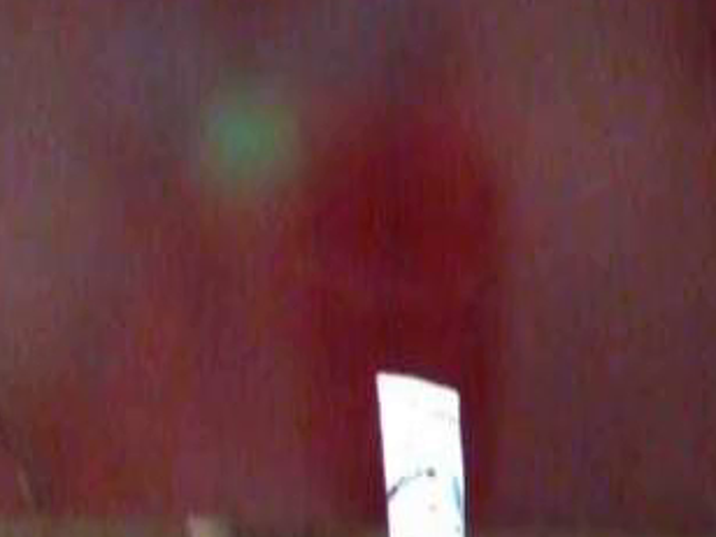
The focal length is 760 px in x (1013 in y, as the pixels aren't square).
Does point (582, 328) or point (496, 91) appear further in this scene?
point (582, 328)

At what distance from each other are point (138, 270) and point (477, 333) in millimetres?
236

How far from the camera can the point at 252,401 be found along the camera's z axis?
0.58 m

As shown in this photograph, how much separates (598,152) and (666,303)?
4.06 inches

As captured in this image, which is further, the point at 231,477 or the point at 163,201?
the point at 231,477

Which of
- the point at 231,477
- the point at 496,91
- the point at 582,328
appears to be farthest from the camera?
the point at 231,477

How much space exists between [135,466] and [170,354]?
0.342 ft

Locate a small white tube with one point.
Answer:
[424, 461]

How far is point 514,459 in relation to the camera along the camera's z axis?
0.58 m

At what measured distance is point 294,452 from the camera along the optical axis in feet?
1.96

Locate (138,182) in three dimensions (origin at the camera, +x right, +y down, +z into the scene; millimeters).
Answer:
(-140, -40, 496)

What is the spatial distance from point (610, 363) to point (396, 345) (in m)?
0.15

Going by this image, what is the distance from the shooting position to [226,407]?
58.0 centimetres

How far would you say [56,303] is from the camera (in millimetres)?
547

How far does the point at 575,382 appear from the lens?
0.54m

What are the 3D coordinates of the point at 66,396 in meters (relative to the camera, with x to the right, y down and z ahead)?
(-0.225, 0.075, 0.589)

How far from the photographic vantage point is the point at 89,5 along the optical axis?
1.463ft

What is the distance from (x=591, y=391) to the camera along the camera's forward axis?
54.0 cm
